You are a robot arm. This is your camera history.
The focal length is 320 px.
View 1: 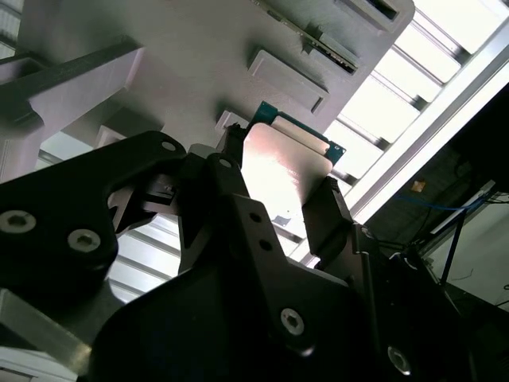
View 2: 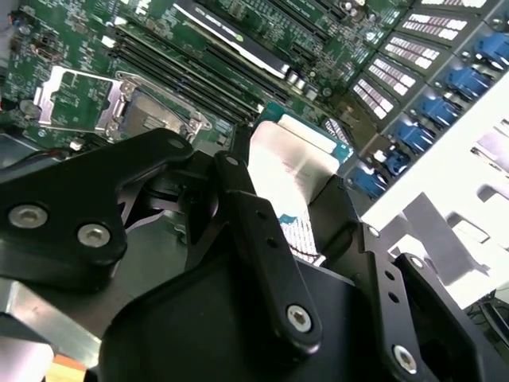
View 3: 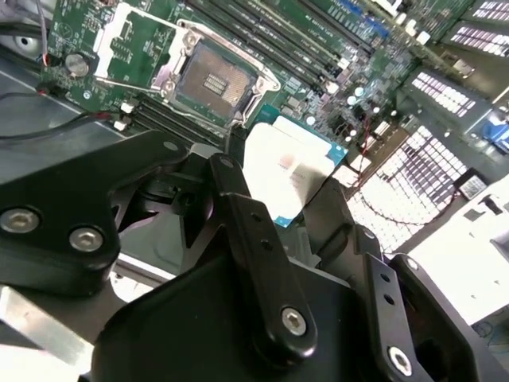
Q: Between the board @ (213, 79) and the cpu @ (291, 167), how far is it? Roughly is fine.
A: Roughly 0.17 m
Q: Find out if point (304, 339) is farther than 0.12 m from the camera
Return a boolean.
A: False
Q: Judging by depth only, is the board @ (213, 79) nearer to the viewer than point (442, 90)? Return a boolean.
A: False
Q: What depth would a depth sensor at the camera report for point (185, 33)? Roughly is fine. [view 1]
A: Roughly 0.20 m
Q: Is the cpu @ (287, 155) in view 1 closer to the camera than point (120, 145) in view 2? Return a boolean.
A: False
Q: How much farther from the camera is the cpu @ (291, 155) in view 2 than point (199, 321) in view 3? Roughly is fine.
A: 0.08 m
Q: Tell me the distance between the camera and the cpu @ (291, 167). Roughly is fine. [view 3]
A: Roughly 0.15 m
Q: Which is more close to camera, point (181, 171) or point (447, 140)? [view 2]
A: Point (181, 171)
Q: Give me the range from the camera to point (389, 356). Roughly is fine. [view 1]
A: Roughly 0.07 m
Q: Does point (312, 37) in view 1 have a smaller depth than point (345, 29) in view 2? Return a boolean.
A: True
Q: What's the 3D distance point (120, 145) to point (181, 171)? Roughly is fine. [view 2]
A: Roughly 0.02 m
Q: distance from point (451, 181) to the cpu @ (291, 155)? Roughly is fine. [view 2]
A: Roughly 0.30 m
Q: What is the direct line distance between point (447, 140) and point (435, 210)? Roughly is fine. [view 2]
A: Roughly 0.18 m
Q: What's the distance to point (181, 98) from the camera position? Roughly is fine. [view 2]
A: Roughly 0.31 m
